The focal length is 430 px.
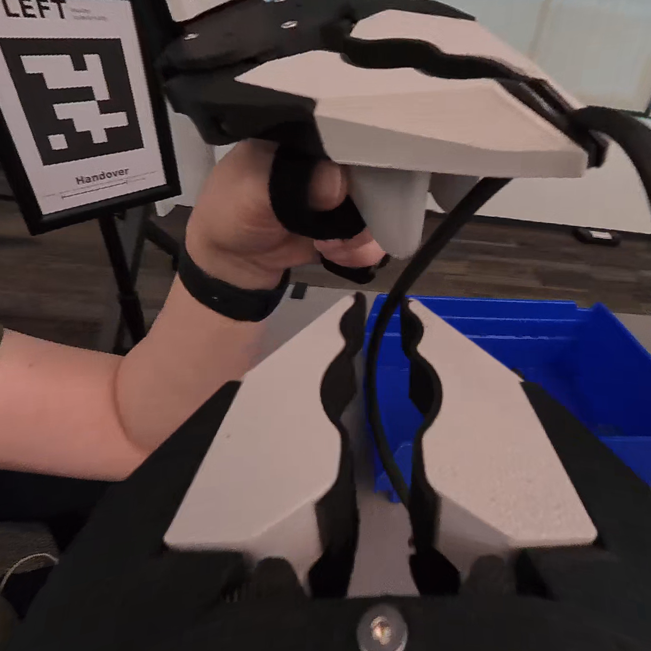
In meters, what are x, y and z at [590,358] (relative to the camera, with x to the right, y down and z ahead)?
(0.330, 0.041, 0.485)

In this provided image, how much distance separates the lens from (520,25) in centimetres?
223.6

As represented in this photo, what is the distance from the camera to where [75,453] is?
0.362 metres

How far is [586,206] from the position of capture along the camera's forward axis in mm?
2663

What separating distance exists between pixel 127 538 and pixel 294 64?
0.416ft

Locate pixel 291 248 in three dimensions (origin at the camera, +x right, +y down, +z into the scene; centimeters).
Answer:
(-1.4, -3.8, 21.8)

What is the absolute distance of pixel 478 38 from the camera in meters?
0.112

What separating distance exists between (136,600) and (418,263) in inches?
4.63

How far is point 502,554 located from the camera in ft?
0.194

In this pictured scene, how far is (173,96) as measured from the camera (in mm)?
147

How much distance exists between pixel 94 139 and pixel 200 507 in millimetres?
768

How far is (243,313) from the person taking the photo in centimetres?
27.3

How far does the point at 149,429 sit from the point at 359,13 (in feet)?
1.046

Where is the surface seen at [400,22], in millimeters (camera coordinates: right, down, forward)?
(25, -95, 135)

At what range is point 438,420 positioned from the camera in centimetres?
8.2

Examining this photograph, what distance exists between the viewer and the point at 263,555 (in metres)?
0.065
